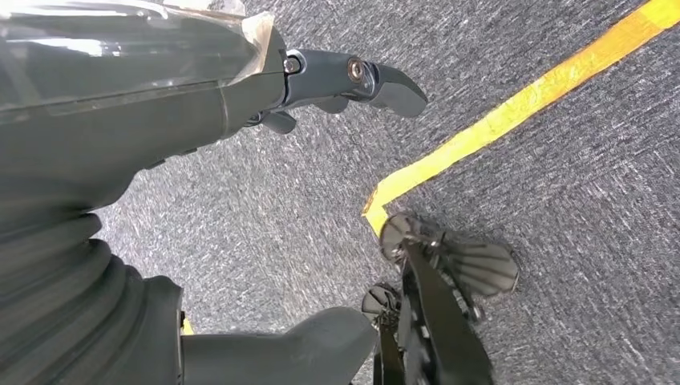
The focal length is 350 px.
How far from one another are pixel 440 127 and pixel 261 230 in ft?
0.757

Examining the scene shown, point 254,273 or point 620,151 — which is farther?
point 254,273

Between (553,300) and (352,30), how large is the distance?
0.949 feet

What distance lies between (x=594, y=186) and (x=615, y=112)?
2.11 inches

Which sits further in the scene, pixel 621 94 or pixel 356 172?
pixel 356 172

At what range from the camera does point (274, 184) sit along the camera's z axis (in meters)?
0.385

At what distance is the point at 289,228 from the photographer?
0.388 metres

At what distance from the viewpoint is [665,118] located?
0.754ft

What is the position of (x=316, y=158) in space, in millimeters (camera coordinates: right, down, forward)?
(-24, -38, 356)

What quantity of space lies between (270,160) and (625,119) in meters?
0.310

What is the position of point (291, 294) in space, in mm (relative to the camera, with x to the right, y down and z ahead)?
(-57, 116, 407)

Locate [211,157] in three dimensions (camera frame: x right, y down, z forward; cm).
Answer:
(-15.6, -4.6, 42.1)

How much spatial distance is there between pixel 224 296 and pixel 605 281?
16.19 inches

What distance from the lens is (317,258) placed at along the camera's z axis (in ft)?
1.246

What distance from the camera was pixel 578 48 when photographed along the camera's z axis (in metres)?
0.245

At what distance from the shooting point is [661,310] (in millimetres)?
250

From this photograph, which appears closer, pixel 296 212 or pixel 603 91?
pixel 603 91

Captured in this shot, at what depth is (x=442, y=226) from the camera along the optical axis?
0.316 m

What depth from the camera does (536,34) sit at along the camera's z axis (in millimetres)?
254

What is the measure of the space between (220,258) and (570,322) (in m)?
0.381

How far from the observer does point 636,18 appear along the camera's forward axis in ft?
0.771
